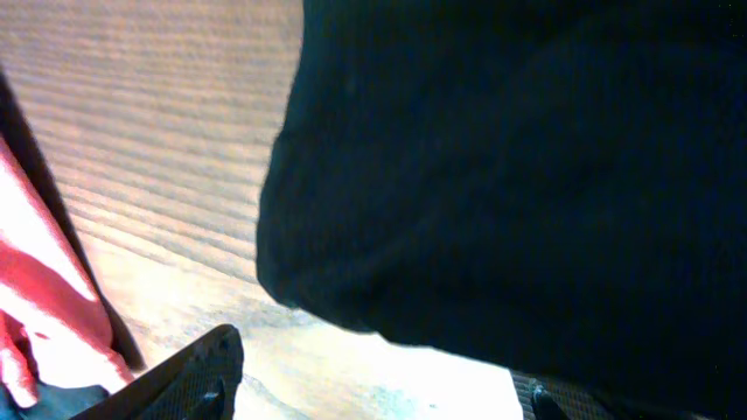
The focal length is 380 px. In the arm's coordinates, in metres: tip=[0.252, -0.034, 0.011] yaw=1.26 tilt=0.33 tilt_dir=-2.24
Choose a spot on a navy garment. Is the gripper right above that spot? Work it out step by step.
Navy garment: at (504, 203)
Going straight down, the gripper lands at: (393, 303)
Offset right in the image: about 0.027 m
Offset up in the image: about 0.034 m
Image right, in the arm's axes = (cos(yaw), sin(yaw)) = (cos(1.26), sin(1.26)) = (0.306, 0.952)
Image up, in the arm's axes = (-sin(yaw), cos(yaw)) = (-0.952, 0.306)
Move = offset right * image right + offset up * image up = 0.027 * (0.306, 0.952) + 0.034 * (-0.952, 0.306) = (-0.024, 0.036) m
New position = tip + move = (0.252, -0.034) + (-0.024, 0.036) = (0.228, 0.002) m
Distance to move = sqrt((-0.024)^2 + 0.036^2) = 0.043 m
Lined up (within 0.02 m)? 0.043 >= 0.02, so no
